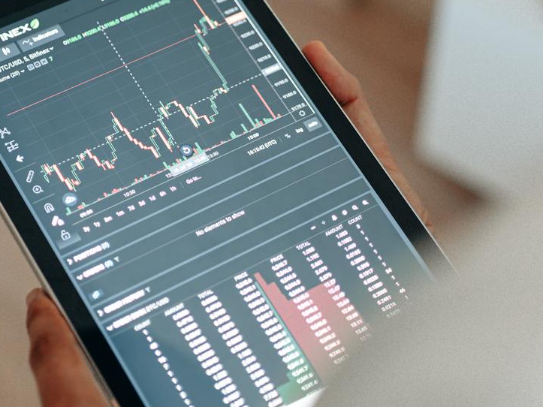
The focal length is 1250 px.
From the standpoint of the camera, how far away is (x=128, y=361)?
736 millimetres

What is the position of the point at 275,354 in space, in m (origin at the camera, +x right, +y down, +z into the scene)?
(0.00, 0.09, 0.74)

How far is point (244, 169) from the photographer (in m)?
0.78

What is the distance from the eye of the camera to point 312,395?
0.74 meters

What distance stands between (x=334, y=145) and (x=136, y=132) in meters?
0.13

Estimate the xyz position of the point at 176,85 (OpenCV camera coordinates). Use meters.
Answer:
(-0.06, -0.08, 0.80)

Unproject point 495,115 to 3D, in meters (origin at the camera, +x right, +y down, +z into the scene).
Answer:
(0.34, -0.14, 1.91)

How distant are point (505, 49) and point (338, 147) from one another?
1093 mm

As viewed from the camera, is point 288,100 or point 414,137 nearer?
point 288,100

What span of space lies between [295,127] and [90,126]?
5.1 inches

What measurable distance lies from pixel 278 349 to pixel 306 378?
0.08 feet

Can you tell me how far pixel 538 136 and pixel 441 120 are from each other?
0.18 m

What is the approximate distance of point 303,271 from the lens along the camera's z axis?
0.75 meters

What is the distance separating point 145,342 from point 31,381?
106 cm

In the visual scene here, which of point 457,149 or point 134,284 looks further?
point 457,149

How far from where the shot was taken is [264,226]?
0.76 metres

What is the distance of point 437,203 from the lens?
6.53 ft

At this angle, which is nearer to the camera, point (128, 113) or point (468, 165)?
point (128, 113)

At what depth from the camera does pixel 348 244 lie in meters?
0.76

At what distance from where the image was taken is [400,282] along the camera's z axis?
77 cm

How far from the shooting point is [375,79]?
7.31 feet
